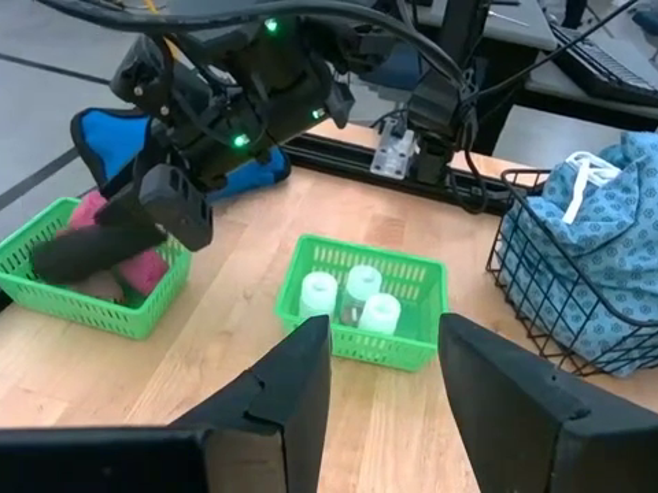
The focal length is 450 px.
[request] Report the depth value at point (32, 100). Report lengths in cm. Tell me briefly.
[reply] Approximately 240.0 cm.
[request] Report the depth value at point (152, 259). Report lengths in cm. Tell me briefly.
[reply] Approximately 42.6 cm.
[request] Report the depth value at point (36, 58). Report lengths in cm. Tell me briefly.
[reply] Approximately 279.6 cm.
